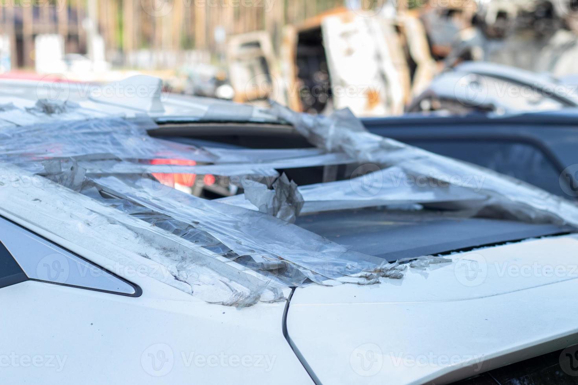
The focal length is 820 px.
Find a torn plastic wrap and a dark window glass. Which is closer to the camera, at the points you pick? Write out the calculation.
Torn plastic wrap: at (249, 232), depth ≈ 169.0 cm
Dark window glass: at (501, 159), depth ≈ 288.0 cm
Compare the depths: 169.0 < 288.0
Closer to the camera: torn plastic wrap
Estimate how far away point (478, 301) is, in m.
1.536
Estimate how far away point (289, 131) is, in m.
2.270
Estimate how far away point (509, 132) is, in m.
2.859
